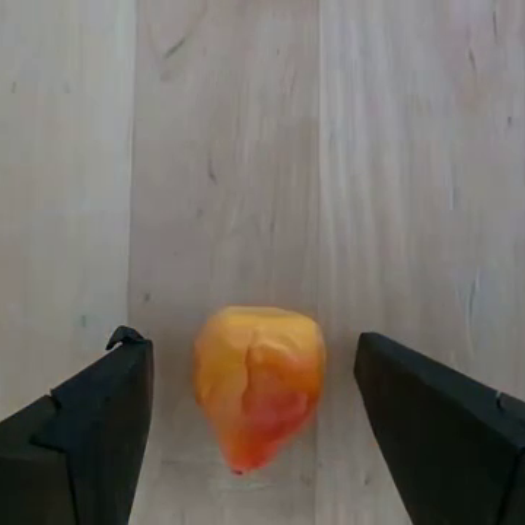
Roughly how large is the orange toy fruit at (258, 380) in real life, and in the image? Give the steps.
True size ≈ 3.1 cm
Opposite edges: (255, 469), (262, 307)
Size in pixels = sqrt((262 - 255)^2 + (469 - 307)^2) = 162 px
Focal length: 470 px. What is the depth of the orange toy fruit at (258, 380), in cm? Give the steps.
Distance from the camera = focal length * true size / size in pixels = 470 * 3.1 / 162 = 9.0 cm
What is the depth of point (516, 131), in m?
0.103
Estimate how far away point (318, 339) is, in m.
0.093
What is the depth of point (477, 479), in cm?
6.6
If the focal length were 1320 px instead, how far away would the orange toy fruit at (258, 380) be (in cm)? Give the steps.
Distance from the camera = focal length * true size / size in pixels = 1320 * 3.1 / 162 = 25.3 cm
